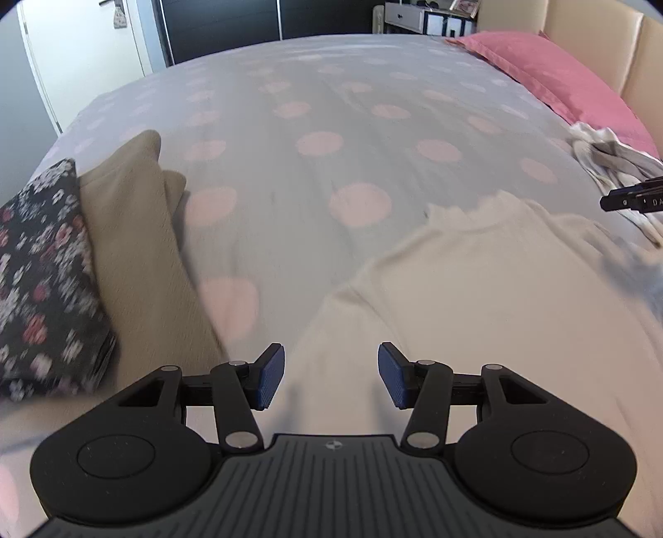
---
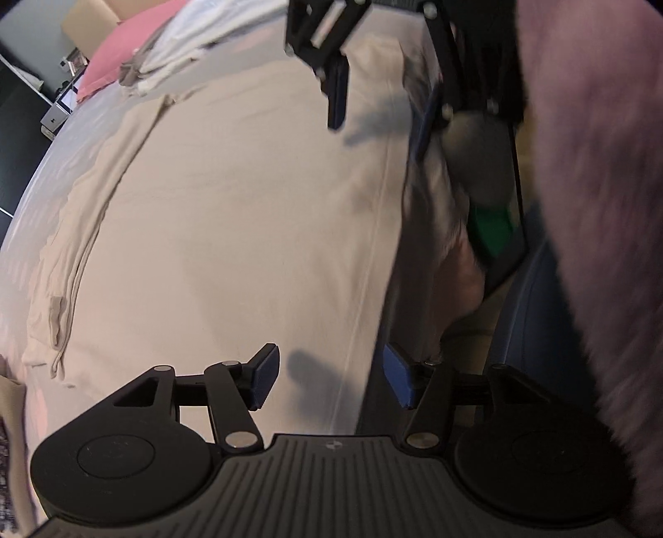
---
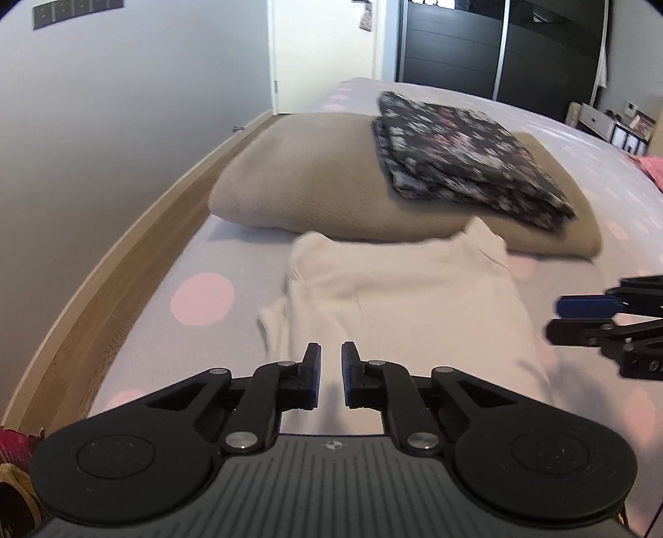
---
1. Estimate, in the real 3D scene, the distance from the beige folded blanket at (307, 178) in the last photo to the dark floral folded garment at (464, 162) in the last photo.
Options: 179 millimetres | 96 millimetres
179 millimetres
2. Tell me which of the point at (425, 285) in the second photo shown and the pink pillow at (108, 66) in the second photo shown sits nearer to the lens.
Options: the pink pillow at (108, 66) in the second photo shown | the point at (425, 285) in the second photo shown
the point at (425, 285) in the second photo shown
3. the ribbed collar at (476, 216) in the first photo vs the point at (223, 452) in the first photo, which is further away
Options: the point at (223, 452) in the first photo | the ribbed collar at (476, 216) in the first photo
the ribbed collar at (476, 216) in the first photo
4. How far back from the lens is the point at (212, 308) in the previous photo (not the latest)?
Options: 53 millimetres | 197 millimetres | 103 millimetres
197 millimetres
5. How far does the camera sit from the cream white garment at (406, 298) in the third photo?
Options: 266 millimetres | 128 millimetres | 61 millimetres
266 millimetres
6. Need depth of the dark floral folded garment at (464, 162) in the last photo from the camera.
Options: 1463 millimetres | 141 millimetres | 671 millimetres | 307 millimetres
307 millimetres
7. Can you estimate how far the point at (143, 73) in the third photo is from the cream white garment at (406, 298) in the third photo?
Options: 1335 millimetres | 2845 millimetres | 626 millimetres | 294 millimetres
1335 millimetres
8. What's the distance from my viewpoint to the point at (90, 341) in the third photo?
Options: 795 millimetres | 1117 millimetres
795 millimetres
